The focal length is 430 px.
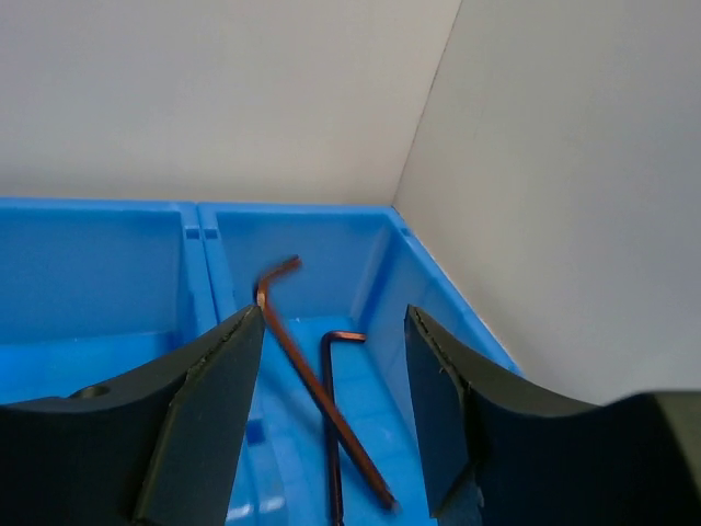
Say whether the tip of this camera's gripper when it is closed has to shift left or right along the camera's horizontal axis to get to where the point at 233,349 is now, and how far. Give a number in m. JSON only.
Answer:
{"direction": "left", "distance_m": 0.025}

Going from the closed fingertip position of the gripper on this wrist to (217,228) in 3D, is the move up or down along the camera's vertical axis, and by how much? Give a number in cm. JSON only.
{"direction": "up", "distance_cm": 4.2}

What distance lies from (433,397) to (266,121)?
1.437ft

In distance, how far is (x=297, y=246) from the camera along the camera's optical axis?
1.064 feet

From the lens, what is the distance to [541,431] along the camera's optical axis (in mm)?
47

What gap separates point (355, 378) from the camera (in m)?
0.341

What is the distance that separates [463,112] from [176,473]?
47.8cm

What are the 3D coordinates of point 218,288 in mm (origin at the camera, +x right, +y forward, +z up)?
(-70, 226, -10)

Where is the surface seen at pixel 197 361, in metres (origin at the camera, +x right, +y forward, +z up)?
(-0.034, 0.095, -0.020)

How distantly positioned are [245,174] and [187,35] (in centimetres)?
15.7

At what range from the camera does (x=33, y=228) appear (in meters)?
0.245

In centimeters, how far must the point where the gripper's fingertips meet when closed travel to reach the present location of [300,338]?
21.7

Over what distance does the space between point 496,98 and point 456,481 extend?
0.429m

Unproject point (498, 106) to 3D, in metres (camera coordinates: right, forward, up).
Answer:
(0.149, 0.429, 0.164)

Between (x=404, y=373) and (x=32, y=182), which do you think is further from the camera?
(x=32, y=182)

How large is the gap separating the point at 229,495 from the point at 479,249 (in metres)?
0.399

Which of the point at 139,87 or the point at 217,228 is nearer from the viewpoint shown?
the point at 217,228

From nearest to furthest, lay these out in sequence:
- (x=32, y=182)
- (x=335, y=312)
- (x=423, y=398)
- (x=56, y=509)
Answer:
(x=56, y=509) → (x=423, y=398) → (x=335, y=312) → (x=32, y=182)

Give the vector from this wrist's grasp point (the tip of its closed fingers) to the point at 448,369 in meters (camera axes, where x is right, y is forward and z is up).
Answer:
(0.027, -0.058, -0.005)

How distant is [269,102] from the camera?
46.6 cm

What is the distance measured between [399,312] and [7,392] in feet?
0.855

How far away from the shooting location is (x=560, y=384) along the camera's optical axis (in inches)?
14.93

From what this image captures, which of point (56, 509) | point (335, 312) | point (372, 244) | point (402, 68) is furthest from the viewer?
point (402, 68)

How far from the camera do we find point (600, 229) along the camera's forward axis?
339 millimetres

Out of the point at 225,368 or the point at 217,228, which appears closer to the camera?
the point at 225,368

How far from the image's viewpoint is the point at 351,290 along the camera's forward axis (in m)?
0.376

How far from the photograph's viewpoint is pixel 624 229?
322 millimetres
